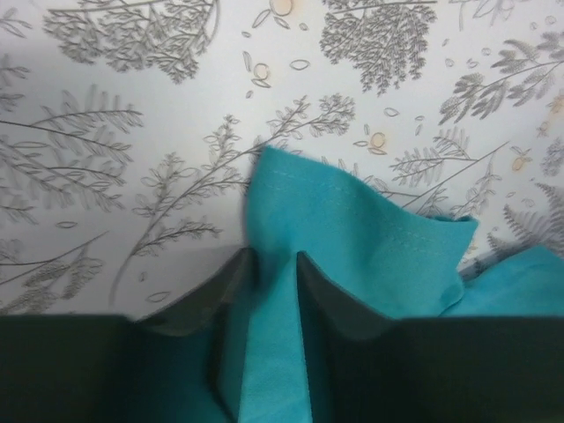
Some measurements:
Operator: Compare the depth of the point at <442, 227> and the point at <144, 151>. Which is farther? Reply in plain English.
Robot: Of the point at <442, 227> and the point at <144, 151>, the one with the larger depth is the point at <442, 227>.
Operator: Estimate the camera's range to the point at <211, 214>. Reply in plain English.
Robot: Measured from the camera, the point at <211, 214> is 14.1 centimetres away.
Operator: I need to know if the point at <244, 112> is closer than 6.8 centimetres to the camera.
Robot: nope
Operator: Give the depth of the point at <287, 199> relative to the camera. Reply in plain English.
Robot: In this image, the depth of the point at <287, 199> is roughly 14.6 centimetres.
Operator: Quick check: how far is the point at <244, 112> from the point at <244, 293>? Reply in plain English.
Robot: As the crow flies, the point at <244, 112> to the point at <244, 293> is 6.9 centimetres.
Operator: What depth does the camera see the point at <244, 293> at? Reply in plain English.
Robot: From the viewpoint of this photo, the point at <244, 293> is 12.2 centimetres away.
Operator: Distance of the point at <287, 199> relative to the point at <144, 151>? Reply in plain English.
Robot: The estimated distance from the point at <287, 199> to the point at <144, 151> is 5.9 centimetres.
